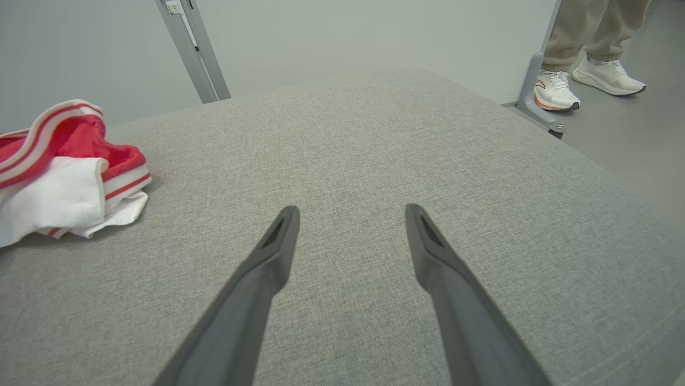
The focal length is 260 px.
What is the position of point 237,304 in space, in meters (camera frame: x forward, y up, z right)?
(0.065, -0.028, -0.026)

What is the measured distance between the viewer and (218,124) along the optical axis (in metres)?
0.332

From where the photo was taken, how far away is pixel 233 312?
64 millimetres

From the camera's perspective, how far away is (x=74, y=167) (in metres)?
0.199

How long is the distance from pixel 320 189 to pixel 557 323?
0.182 m

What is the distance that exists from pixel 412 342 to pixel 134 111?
0.810 meters

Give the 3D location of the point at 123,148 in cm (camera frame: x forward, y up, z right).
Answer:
(22.1, 3.7, -18.8)

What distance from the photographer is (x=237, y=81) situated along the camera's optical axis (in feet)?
2.259

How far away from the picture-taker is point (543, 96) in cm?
104.9

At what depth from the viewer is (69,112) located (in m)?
0.218

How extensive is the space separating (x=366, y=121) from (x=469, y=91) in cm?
18.6

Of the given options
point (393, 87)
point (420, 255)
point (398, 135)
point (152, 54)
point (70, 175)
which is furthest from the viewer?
point (152, 54)

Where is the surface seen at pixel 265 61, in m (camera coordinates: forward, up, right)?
(0.674, 0.334, -0.197)

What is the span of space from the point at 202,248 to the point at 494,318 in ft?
0.625

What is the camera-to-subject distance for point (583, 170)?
234 millimetres

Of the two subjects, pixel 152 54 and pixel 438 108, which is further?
pixel 152 54

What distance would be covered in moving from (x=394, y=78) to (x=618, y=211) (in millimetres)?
326

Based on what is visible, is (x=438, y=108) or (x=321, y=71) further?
(x=321, y=71)

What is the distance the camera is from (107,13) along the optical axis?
52.3 cm

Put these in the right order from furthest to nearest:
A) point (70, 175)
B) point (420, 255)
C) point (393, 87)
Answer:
point (393, 87) > point (70, 175) > point (420, 255)

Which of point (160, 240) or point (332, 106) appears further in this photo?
point (332, 106)

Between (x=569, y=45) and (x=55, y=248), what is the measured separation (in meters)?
1.353

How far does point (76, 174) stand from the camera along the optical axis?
7.75 inches
